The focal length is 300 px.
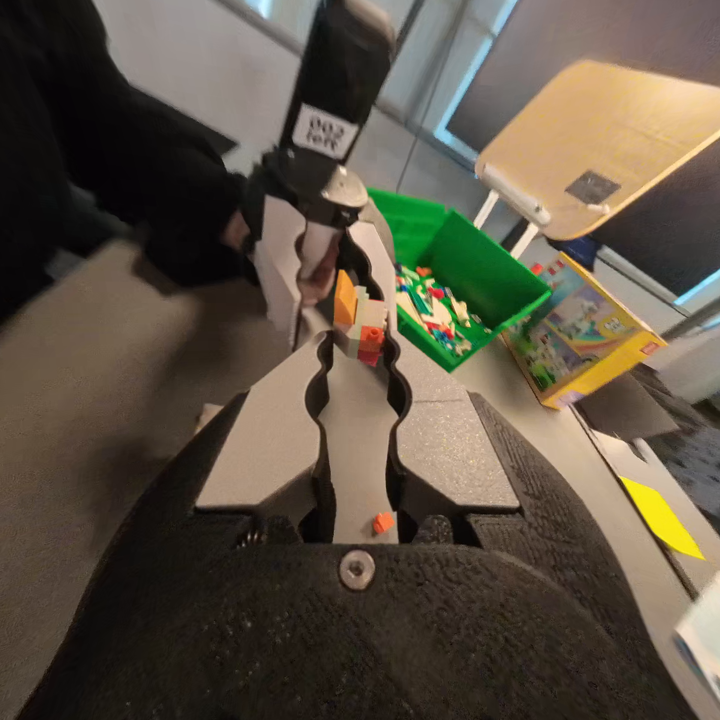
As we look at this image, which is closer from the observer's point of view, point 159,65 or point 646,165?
point 646,165

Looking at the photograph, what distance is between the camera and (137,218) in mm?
262

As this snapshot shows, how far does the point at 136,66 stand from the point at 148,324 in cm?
319.2

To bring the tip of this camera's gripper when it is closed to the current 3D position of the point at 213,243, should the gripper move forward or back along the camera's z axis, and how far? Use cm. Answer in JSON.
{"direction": "forward", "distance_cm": 11.2}

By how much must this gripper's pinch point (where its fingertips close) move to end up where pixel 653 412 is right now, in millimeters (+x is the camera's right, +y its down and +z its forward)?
(455, 95, 315)

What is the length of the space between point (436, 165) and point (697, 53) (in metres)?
1.697

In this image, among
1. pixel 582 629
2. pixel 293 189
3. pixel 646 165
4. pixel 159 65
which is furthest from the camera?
pixel 159 65

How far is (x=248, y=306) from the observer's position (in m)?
0.273

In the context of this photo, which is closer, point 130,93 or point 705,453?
point 130,93

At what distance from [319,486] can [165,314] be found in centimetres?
21.4

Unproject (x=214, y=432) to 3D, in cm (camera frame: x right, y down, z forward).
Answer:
(-3.9, 2.0, 8.1)

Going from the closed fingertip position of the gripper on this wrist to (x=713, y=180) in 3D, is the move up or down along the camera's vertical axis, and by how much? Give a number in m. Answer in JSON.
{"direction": "up", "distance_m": 0.790}

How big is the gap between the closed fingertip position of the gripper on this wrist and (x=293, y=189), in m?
0.112

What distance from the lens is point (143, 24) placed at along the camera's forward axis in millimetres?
2022

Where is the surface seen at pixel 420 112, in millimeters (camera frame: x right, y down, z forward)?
(476, -1936, 2362)

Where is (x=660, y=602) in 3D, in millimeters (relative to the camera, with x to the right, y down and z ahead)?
(267, 215, 268)

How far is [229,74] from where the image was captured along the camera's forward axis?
7.215 feet

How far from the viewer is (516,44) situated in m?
1.086

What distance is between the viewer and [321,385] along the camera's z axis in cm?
10.3

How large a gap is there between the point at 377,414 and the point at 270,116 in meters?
2.970

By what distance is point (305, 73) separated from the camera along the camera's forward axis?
17.2 cm

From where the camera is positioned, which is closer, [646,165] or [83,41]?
[83,41]

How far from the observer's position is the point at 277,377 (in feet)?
0.335

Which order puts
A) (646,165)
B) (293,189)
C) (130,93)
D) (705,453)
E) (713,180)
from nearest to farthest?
(293,189), (130,93), (646,165), (713,180), (705,453)

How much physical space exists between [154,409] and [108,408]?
0.021 meters

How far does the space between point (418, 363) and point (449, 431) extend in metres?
0.033

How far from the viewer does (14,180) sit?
16.1 centimetres
